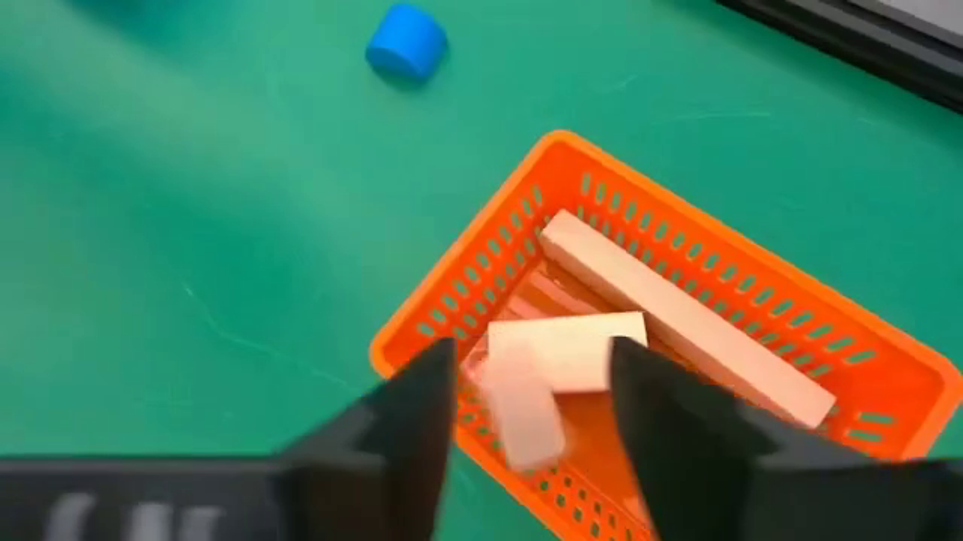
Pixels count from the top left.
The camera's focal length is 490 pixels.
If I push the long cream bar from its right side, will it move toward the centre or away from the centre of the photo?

toward the centre

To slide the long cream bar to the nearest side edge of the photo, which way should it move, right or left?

right

